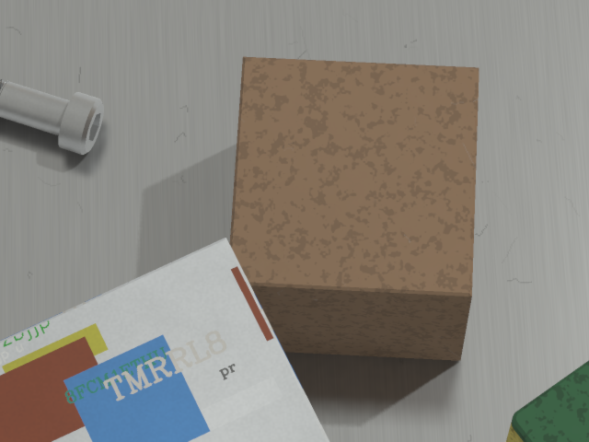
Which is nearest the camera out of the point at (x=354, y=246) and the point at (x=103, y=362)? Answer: the point at (x=103, y=362)
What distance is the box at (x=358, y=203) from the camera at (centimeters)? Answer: 68.4 cm
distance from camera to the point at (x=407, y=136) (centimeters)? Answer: 69.1 cm
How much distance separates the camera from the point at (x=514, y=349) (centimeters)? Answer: 73.4 cm
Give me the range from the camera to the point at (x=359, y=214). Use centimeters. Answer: 68.3 cm
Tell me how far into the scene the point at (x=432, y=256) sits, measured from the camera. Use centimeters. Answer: 67.8 cm
